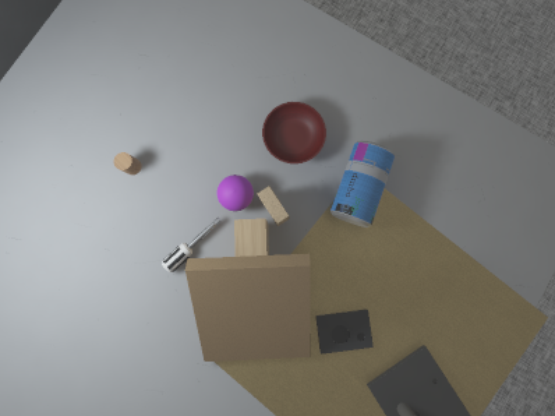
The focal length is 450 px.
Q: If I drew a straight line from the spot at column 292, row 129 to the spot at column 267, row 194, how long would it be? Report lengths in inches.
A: 5.7
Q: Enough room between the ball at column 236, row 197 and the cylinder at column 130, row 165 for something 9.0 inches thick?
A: no
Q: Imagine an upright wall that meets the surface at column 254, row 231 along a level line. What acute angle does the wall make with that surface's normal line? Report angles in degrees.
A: 0
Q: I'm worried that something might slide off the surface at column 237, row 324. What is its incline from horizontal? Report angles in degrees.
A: 43
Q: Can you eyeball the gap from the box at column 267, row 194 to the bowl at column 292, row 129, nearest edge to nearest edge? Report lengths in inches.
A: 1.9
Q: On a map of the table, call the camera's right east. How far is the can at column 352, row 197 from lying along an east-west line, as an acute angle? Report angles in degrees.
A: 70
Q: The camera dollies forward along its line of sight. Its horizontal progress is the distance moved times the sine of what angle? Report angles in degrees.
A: 5
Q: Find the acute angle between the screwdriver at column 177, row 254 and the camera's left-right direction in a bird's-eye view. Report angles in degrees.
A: 43
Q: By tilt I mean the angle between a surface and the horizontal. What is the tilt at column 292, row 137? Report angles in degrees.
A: 0
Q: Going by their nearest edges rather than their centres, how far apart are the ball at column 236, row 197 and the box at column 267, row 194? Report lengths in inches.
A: 0.4
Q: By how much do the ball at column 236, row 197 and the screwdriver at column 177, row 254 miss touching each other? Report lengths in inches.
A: 0.8
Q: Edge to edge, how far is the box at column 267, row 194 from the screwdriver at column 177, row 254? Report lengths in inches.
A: 2.7
